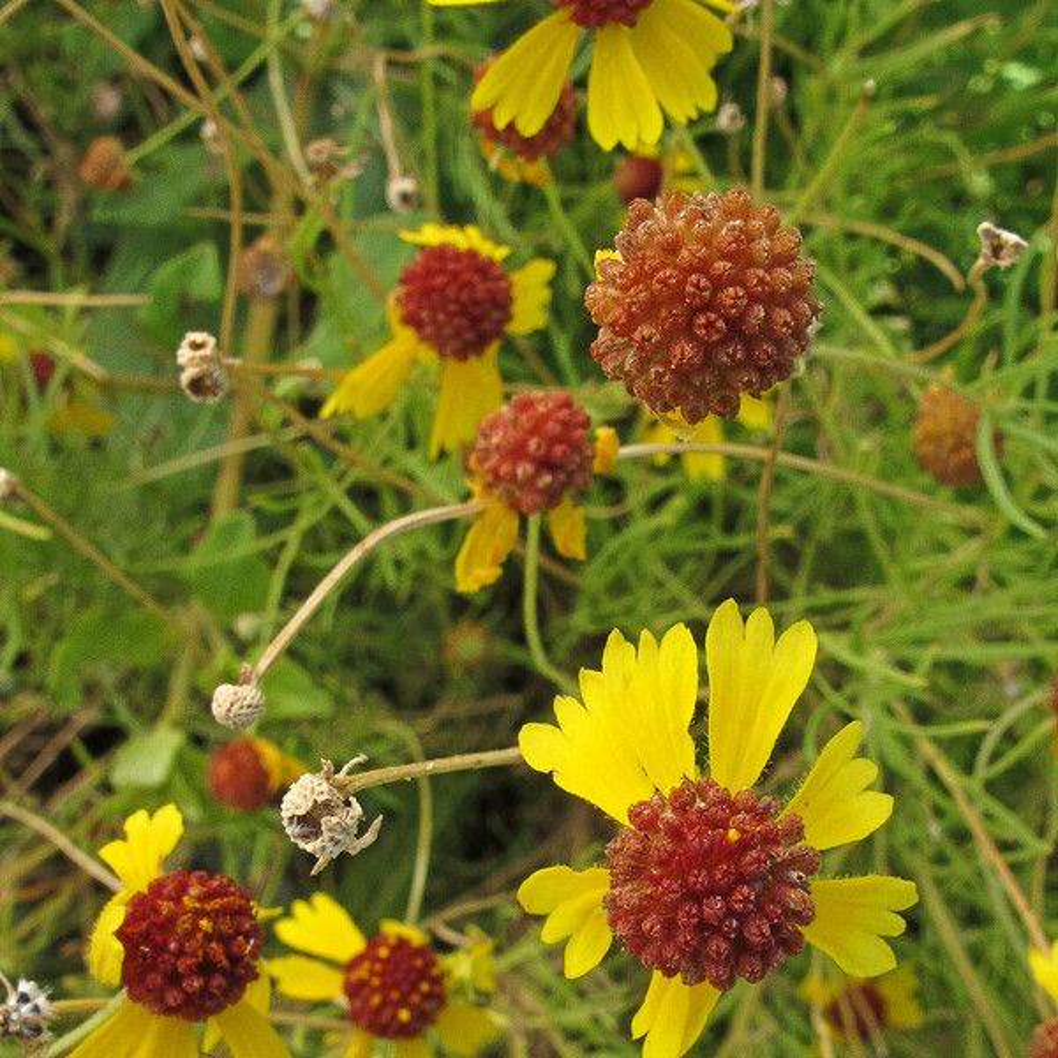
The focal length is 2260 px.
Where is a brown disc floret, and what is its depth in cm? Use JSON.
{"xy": [702, 302], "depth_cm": 14.6}
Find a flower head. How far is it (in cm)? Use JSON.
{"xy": [709, 829], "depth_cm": 14.5}
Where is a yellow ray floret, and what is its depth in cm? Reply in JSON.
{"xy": [752, 690], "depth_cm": 15.0}
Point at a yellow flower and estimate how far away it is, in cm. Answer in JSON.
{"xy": [175, 954], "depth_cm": 16.0}
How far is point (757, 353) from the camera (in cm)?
14.5
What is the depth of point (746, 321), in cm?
14.5
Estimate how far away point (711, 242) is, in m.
0.148
